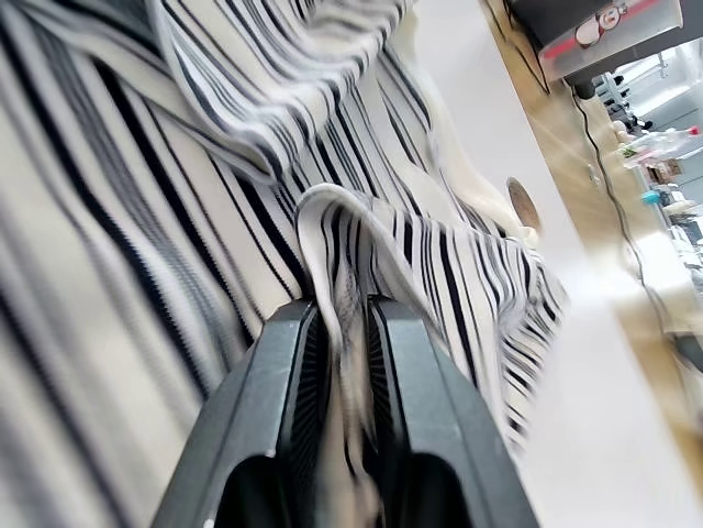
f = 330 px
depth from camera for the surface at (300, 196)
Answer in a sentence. The z-distance from the camera to the surface at (300, 196) is 104 mm.
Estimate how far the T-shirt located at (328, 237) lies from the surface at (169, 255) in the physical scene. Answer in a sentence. The segment joining the surface at (169, 255) and the T-shirt located at (328, 237) has a length of 44 mm.
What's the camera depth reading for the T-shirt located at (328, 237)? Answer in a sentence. The depth of the T-shirt located at (328, 237) is 102 mm.
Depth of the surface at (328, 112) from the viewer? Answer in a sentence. From the look of it, the surface at (328, 112) is 124 mm from the camera.
